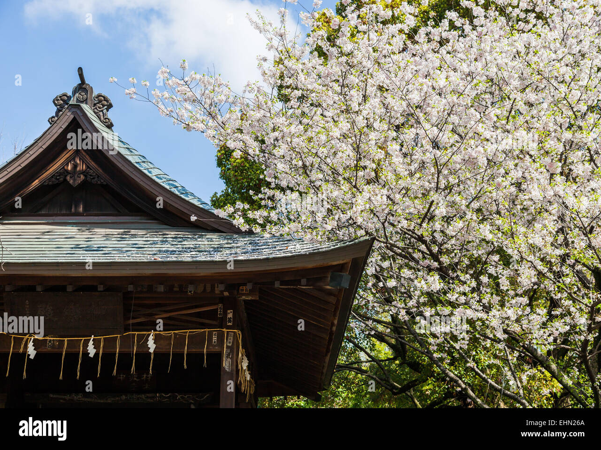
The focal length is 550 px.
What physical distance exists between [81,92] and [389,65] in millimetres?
6292

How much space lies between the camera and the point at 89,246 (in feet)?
21.8

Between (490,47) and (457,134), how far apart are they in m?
1.84

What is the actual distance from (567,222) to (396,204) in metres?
2.77

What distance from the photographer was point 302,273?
6133 mm

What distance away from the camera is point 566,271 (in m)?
9.41

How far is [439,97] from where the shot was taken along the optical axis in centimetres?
997

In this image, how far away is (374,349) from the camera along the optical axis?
68.3ft

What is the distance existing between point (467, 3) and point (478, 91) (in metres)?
3.30

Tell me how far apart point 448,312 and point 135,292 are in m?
5.10

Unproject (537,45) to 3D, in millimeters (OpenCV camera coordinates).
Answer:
(4408, -3343, 10178)

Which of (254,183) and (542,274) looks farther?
(254,183)

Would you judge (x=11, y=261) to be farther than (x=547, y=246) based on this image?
No

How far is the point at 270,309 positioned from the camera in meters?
7.65

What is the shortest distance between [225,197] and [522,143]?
9453 mm

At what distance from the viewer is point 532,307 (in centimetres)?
1146

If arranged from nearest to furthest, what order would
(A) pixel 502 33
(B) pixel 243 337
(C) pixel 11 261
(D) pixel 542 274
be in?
(C) pixel 11 261 < (B) pixel 243 337 < (D) pixel 542 274 < (A) pixel 502 33

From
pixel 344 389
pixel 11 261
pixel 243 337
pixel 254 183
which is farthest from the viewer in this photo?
pixel 344 389

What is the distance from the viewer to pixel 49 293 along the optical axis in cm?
645

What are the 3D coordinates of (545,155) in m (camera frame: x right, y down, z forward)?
(4.32, -1.23, 9.65)

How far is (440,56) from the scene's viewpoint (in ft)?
36.7

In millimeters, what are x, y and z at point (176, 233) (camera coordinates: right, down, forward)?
(-1759, 117, 7750)

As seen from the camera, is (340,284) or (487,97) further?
(487,97)
